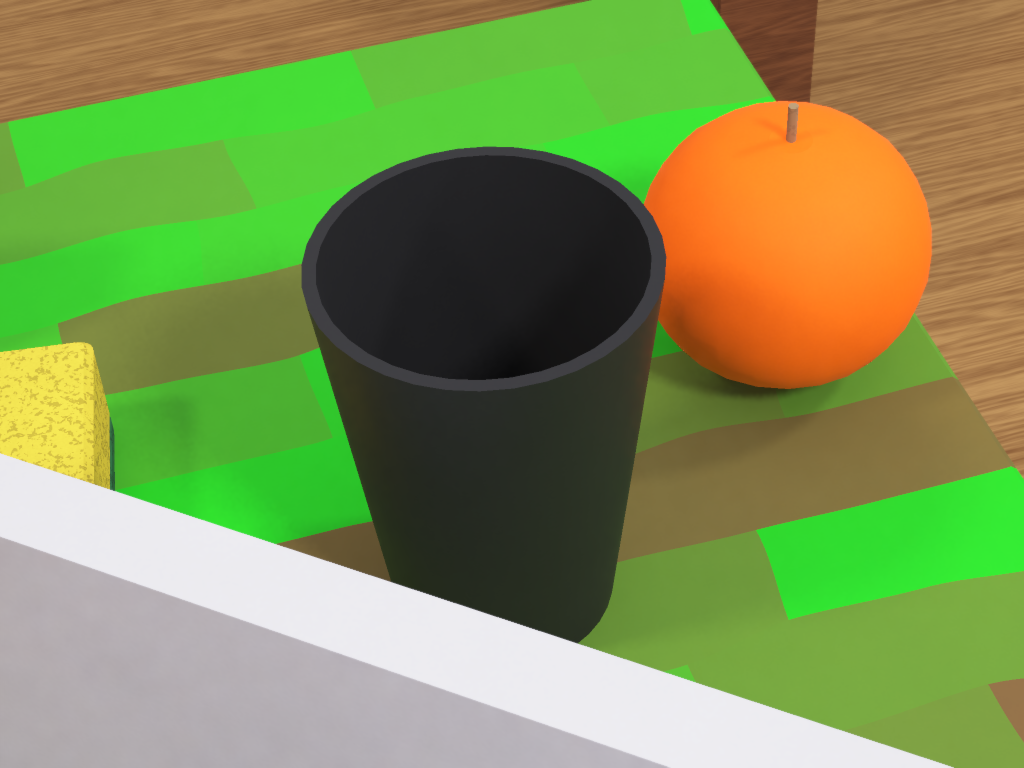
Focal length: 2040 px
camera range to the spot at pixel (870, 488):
50 centimeters.
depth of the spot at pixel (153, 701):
29 centimeters.
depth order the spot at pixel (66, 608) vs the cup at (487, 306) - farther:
The cup at (487, 306).
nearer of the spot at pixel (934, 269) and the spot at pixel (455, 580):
The spot at pixel (455, 580).
